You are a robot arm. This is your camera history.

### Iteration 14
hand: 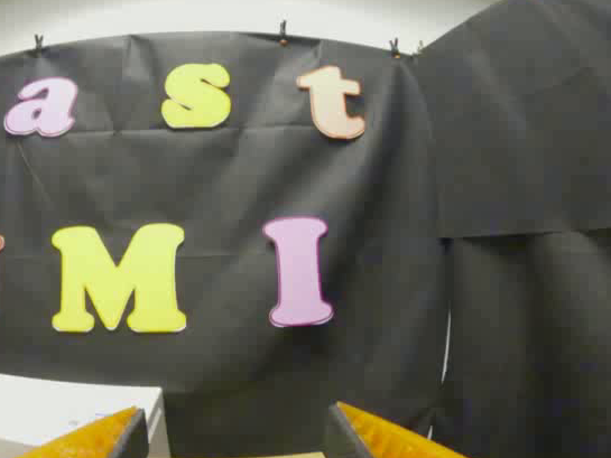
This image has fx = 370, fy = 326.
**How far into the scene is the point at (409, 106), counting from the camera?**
112.0 cm.

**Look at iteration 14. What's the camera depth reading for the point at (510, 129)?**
80.8 cm.


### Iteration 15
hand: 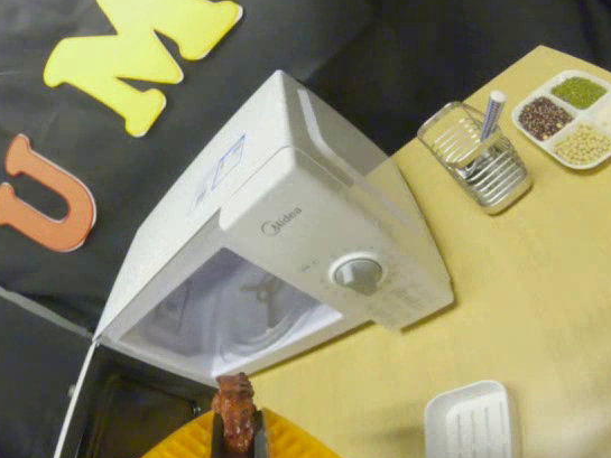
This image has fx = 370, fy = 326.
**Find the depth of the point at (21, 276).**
85.6 cm.

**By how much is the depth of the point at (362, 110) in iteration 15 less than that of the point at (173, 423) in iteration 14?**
12.6 cm.

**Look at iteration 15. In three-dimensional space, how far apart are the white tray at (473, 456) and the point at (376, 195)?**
26.8 cm.

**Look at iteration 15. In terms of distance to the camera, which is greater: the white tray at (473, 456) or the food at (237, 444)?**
The white tray.

